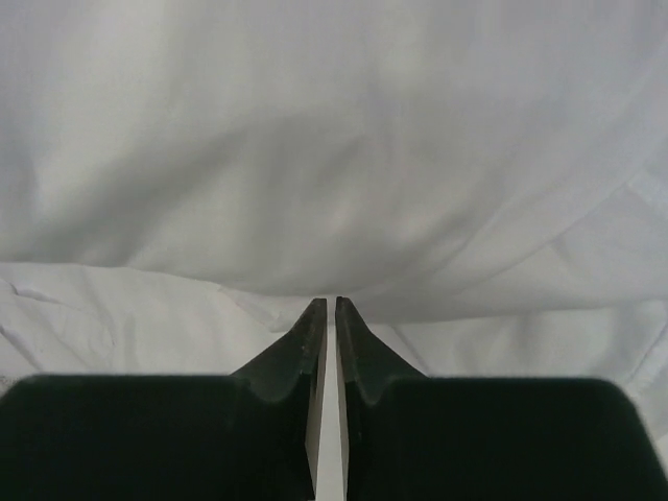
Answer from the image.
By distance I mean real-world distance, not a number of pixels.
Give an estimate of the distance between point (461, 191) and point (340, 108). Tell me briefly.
Point (461, 191) and point (340, 108) sit about 2.8 inches from each other.
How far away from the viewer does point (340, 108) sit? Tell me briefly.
Point (340, 108) lies at roughly 8.0 inches from the camera.
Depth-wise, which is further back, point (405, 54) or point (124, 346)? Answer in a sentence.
As for point (405, 54) and point (124, 346), the farther away is point (124, 346).
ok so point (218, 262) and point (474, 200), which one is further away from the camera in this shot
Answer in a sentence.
Measured from the camera, the farther of point (218, 262) and point (474, 200) is point (218, 262).
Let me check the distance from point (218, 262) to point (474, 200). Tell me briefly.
Point (218, 262) and point (474, 200) sit about 5.9 inches from each other.
